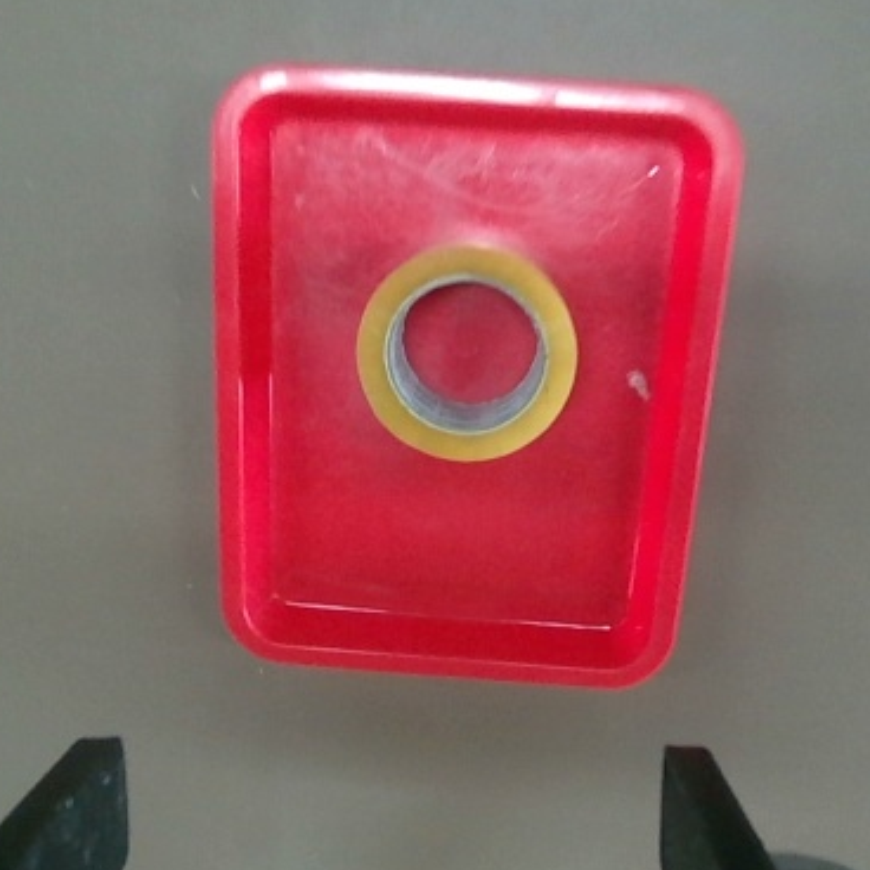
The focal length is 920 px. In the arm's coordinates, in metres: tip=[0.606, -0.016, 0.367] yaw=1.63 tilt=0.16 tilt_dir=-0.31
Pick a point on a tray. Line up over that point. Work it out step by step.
Tray: pixel (658, 549)
Where the gripper would land: (473, 370)
Offset right in the picture ≈ 0.106 m
Offset up in the picture ≈ -0.099 m
Picture right, in the arm's axes = (cos(yaw), sin(yaw)) = (cos(1.63), sin(1.63)) = (-0.059, 0.998)
Picture up, in the arm's axes = (-sin(yaw), cos(yaw)) = (-0.998, -0.059)
Move = offset right × picture right + offset up × picture up = 0.106 × (-0.059, 0.998) + (-0.099) × (-0.998, -0.059) = (0.093, 0.112) m
New position = tip + move = (0.606, -0.016) + (0.093, 0.112) = (0.699, 0.096) m
Length of the move = √(0.093² + 0.112²) = 0.146 m
Lined up to begin with (within 0.02 m)? 0.146 ≥ 0.02, so no
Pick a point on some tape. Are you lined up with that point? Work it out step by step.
Tape: pixel (466, 353)
Where the gripper would land: (473, 370)
Offset right in the picture ≈ -0.003 m
Offset up in the picture ≈ 0.010 m
Picture right, in the arm's axes = (cos(yaw), sin(yaw)) = (cos(1.63), sin(1.63)) = (-0.059, 0.998)
Picture up, in the arm's axes = (-sin(yaw), cos(yaw)) = (-0.998, -0.059)
Move = offset right × picture right + offset up × picture up = -0.003 × (-0.059, 0.998) + 0.010 × (-0.998, -0.059) = (-0.010, -0.004) m
New position = tip + move = (0.606, -0.016) + (-0.010, -0.004) = (0.596, -0.020) m
Length of the move = √((-0.010)² + (-0.004)²) = 0.011 m
Lined up (within 0.02 m)? 0.011 < 0.02, so yes
